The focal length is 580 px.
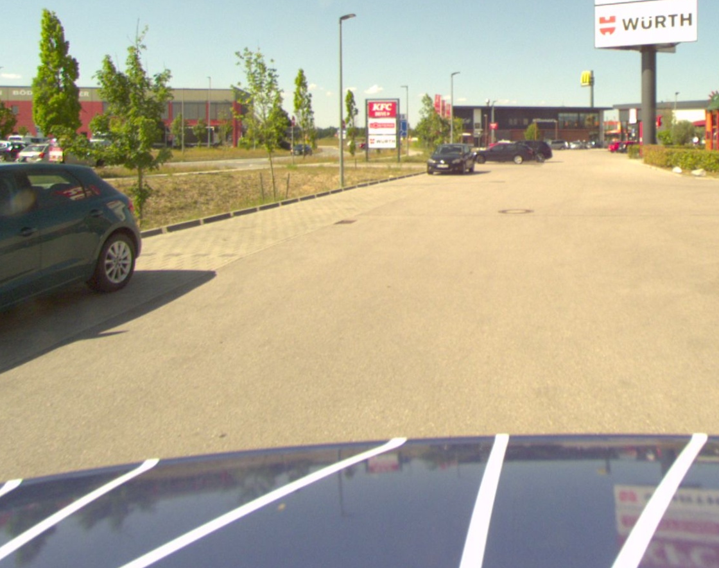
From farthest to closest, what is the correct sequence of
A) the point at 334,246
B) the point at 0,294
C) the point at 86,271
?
the point at 334,246 → the point at 86,271 → the point at 0,294

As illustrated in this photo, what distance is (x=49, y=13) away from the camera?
24992mm

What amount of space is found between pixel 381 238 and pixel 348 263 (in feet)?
7.00

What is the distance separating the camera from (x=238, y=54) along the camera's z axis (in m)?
22.7

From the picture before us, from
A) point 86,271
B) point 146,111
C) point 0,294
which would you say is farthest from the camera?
point 146,111

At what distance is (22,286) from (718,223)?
33.2 ft

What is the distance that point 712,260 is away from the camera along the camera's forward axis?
6878 mm

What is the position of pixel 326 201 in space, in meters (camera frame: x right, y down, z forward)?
(-0.83, -2.32, 17.20)

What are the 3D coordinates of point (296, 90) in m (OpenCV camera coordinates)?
(-4.63, -14.35, 44.35)

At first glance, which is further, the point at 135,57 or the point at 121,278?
the point at 135,57

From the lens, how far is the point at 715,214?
10.9 metres

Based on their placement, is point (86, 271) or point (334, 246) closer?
point (86, 271)

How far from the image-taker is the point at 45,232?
6.23m

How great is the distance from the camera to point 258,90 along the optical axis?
2271 centimetres

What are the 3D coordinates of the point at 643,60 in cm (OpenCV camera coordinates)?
(2249, -1728, 4090)

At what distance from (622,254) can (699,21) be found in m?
40.9

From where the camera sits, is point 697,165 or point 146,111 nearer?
point 146,111

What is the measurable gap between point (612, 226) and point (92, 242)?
788cm

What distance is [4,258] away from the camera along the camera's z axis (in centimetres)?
568

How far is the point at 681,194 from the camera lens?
15.1 meters

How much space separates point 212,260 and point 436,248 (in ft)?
10.5

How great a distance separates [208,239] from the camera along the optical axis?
11373mm

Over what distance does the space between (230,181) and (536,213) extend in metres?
17.4
